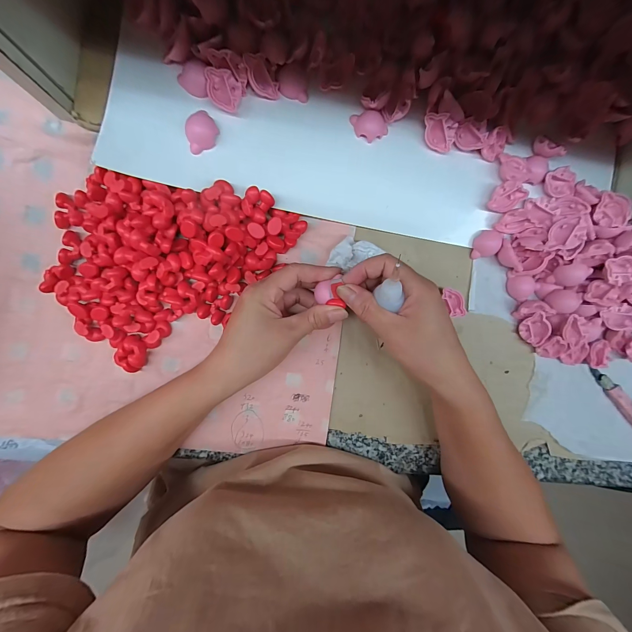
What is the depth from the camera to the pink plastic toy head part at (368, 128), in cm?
27.7
